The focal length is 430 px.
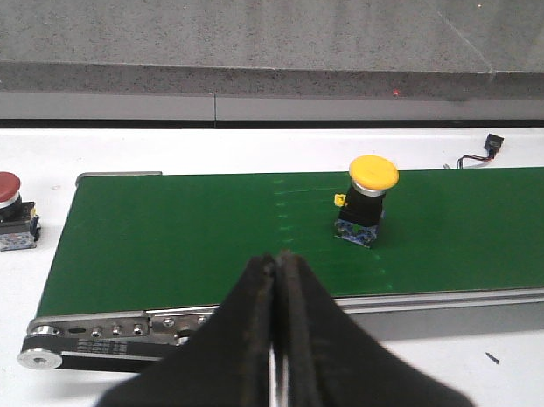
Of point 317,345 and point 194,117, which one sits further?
point 194,117

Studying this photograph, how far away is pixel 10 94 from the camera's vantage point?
536 mm

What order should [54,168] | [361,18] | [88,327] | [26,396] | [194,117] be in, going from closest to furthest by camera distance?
[88,327]
[26,396]
[54,168]
[194,117]
[361,18]

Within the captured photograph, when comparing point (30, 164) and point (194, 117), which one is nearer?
point (30, 164)

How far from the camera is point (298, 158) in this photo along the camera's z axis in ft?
1.847

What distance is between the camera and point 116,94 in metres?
0.549

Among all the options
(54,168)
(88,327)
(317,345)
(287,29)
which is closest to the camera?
(317,345)

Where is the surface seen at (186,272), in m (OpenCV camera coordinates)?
(-0.067, 0.055, 0.341)

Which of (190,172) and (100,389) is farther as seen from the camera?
(190,172)

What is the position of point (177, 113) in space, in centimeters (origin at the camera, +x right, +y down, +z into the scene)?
(-13.0, -12.3, 58.3)

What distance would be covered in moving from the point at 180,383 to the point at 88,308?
28.3 centimetres

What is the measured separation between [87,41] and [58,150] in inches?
5.73

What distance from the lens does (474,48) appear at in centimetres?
62.5

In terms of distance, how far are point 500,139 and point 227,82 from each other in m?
0.388

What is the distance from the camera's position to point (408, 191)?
1.395ft

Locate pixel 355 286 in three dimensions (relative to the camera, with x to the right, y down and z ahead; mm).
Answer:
(66, 66, 342)

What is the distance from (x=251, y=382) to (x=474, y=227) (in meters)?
0.383

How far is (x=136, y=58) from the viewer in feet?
1.727

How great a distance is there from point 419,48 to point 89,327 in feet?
1.805

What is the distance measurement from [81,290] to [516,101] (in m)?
0.621

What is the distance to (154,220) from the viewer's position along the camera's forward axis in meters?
0.378

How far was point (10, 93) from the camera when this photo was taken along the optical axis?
0.533 m

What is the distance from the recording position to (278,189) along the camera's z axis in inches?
16.35
